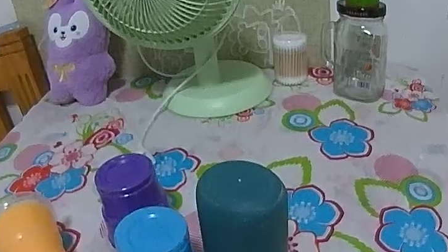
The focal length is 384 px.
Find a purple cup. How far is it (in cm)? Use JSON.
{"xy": [130, 190], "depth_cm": 31.1}
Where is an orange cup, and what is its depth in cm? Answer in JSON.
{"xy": [31, 246], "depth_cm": 31.1}
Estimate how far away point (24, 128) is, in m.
0.63
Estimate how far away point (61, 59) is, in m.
0.61
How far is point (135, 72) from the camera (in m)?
0.72
